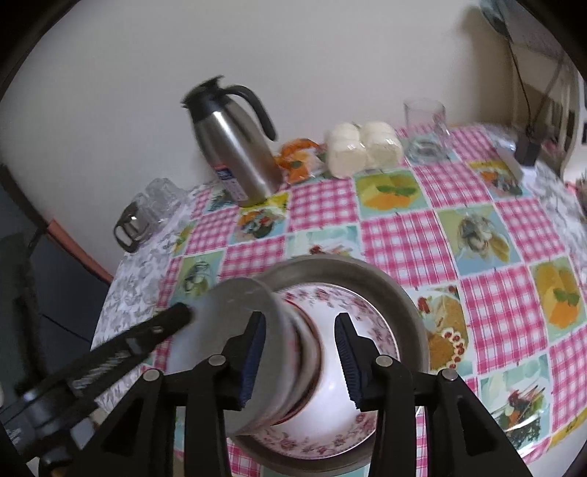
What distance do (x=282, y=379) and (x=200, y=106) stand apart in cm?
41.9

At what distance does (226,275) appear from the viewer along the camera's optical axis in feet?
1.237

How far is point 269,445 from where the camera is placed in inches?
6.31

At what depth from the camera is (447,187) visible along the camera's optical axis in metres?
0.309

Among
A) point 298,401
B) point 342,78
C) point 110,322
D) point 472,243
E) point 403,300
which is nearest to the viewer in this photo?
point 298,401

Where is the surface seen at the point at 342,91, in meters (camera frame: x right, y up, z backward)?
(0.108, 0.399, -0.423)

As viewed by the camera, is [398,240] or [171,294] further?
[171,294]

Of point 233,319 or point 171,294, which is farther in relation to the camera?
point 171,294

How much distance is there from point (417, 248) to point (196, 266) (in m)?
0.392

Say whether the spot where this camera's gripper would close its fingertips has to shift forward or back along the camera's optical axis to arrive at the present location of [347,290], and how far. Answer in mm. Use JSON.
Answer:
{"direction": "forward", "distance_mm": 84}

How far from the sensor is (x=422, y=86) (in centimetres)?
37.0

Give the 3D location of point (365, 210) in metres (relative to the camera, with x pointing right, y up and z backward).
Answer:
(0.110, 0.079, -0.348)

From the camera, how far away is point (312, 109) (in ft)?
1.531

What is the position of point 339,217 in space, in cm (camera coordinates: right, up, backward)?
(6.9, 6.8, -35.9)

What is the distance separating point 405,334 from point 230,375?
6.19 inches

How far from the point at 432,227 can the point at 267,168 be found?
32.4 centimetres

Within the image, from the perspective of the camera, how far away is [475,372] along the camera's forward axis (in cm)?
16.6

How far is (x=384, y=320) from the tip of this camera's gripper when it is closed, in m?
0.094

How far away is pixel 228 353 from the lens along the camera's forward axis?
0.273 feet

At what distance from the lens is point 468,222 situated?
0.265 meters

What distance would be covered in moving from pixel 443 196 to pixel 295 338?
0.330m

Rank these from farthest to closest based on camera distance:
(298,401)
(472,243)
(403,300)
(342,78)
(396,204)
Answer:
(342,78) > (396,204) > (472,243) > (403,300) > (298,401)

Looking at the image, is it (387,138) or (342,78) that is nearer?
(387,138)

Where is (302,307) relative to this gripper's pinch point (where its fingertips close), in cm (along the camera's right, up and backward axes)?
(0.4, -1.8, -11.8)

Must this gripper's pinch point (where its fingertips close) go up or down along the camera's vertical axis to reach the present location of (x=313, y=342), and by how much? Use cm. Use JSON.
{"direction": "down", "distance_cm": 2.3}

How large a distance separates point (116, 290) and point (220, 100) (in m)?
0.592

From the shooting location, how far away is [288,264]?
0.840 feet
